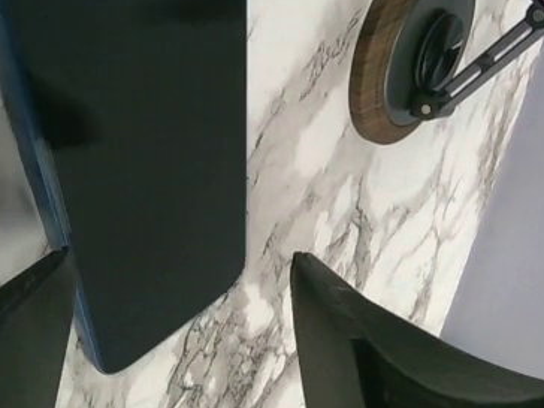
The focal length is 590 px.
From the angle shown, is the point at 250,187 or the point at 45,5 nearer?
the point at 45,5

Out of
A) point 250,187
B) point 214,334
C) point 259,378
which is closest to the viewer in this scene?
point 250,187

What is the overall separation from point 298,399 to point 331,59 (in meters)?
0.220

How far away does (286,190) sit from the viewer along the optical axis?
0.801 feet

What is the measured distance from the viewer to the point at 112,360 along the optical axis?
18.9cm

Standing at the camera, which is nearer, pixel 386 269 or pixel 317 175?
pixel 317 175

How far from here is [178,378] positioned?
0.799ft

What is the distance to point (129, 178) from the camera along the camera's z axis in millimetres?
159

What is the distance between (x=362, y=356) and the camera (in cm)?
8.5

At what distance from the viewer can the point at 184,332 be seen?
0.231m

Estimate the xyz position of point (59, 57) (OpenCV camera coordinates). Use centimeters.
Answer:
(-4.8, -3.3, 12.6)

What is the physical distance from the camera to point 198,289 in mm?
209

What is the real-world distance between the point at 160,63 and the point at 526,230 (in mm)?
428

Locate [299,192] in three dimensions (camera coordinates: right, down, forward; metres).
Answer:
(0.011, -0.005, 0.253)

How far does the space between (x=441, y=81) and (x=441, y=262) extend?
0.226 m

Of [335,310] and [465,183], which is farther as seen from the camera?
[465,183]

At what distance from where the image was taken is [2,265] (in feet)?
0.487

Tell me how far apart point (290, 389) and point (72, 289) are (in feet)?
0.749

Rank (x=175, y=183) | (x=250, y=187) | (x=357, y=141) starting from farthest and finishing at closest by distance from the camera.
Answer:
(x=357, y=141) → (x=250, y=187) → (x=175, y=183)

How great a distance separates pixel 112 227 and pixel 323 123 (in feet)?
0.367

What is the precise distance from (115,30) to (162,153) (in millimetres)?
41

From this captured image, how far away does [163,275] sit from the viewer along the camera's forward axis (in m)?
0.190

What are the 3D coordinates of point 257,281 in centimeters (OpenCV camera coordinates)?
(-0.7, 3.4, 25.9)
